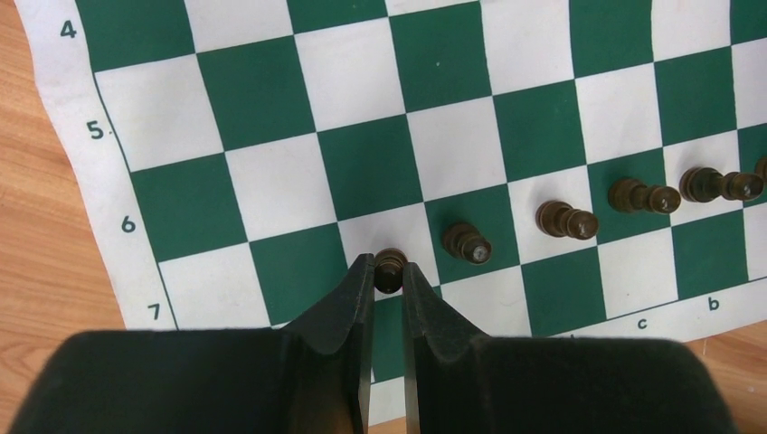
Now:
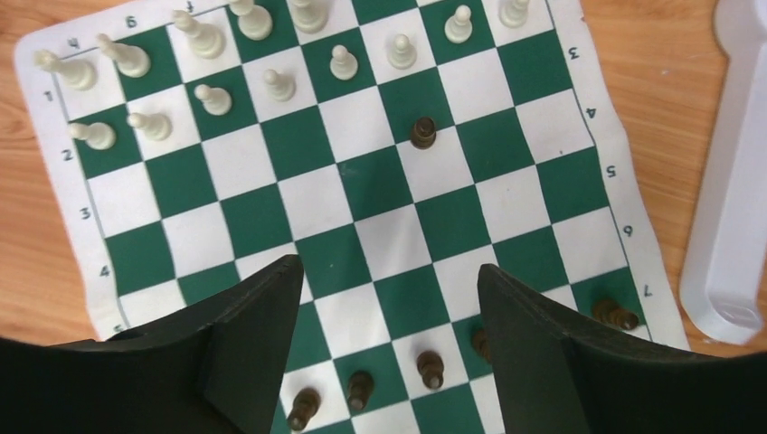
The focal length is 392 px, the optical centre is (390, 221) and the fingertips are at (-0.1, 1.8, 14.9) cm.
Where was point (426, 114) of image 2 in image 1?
out of view
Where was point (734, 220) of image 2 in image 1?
out of view
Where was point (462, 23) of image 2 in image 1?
out of view
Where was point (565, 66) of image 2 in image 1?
out of view
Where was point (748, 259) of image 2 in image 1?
out of view
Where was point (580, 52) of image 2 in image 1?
out of view
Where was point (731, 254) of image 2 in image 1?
out of view
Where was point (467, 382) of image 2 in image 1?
[594, 245]
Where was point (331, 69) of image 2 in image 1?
out of view
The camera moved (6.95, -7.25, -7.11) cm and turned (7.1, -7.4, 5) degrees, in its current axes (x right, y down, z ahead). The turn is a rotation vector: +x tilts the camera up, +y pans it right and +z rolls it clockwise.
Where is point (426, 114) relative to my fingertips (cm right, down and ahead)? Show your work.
Match in image 1: out of view, so can't triangulate
Depth by eye: about 23.0 cm
Right of the camera = (x - centre x) * depth / focal length = (426 - 390) * 23.0 / 392 = 2.1 cm
Down from the camera = (y - centre y) * depth / focal length = (114 - 221) * 23.0 / 392 = -6.3 cm
Offset = (right, down, depth) - fingertips = (2.1, -6.3, 23.0) - (-0.1, 1.8, 14.9) = (2.2, -8.1, 8.1) cm
Between the fingers? no
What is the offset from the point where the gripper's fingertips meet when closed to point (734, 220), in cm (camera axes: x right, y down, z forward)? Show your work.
Match in image 1: out of view, so can't triangulate
Depth by eye: about 21.0 cm
Right of the camera: about 18.8 cm
Down from the camera: about -0.1 cm
Offset = (right, down, depth) - fingertips = (18.8, -0.1, 21.0) - (-0.1, 1.8, 14.9) = (18.9, -1.9, 6.1) cm
Between the fingers? no
